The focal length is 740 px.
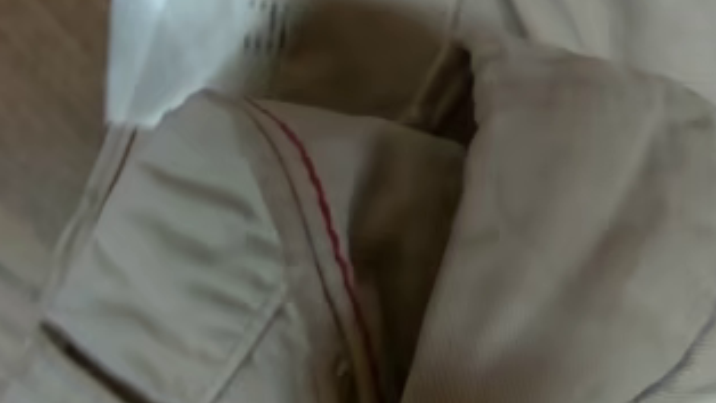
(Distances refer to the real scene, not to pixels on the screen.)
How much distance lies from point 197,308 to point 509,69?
103 millimetres

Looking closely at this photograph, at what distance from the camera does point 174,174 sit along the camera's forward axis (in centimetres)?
19.2

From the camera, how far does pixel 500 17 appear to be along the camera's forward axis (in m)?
0.19

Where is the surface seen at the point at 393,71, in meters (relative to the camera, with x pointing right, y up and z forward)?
(0.009, 0.033, 0.190)

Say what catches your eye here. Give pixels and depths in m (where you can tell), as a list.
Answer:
- waistband [619, 272]
- white label [190, 48]: 0.187 m

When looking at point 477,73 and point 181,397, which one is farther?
point 181,397

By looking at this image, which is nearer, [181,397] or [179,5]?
[179,5]

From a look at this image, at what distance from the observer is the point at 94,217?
19.6 centimetres

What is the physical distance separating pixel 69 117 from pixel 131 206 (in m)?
0.03

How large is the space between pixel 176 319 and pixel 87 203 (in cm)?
3.8

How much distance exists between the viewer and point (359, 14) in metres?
0.19

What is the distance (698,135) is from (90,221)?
6.52 inches

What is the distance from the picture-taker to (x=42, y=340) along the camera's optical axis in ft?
0.67

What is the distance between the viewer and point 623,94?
194 mm

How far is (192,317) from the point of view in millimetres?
199

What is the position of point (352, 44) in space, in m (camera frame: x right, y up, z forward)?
(-0.001, 0.040, 0.189)

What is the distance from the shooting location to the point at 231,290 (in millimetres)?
196
